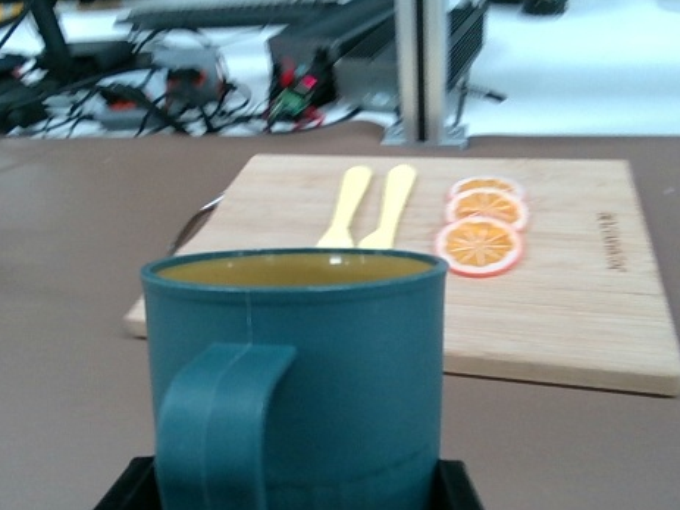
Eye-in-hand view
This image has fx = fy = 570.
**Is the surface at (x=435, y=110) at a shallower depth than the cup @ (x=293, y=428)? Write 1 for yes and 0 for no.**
0

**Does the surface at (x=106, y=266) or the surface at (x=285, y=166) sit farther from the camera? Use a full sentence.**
In this photo, of the surface at (x=106, y=266) and the surface at (x=285, y=166), the more distant one is the surface at (x=285, y=166).

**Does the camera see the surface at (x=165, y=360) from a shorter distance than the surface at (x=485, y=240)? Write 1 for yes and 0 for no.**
1

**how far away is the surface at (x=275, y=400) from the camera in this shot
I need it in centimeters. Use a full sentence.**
The range from the camera to the surface at (x=275, y=400) is 11.3 centimetres.

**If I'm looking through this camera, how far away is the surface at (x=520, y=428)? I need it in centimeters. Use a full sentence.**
The distance from the camera to the surface at (x=520, y=428) is 28.8 centimetres.

